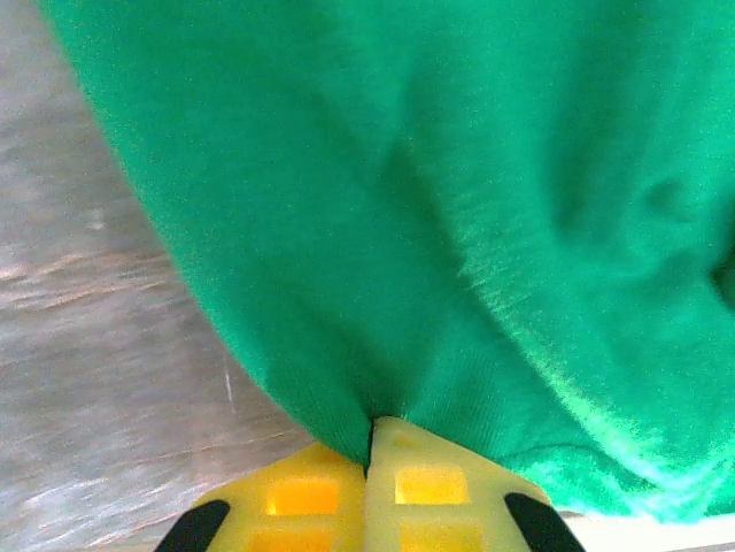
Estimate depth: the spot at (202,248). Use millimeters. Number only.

68

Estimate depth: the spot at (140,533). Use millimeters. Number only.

96

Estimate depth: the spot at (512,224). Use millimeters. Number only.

79

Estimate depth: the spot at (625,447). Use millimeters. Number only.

115

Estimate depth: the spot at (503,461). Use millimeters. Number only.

107

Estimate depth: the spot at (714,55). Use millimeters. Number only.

72

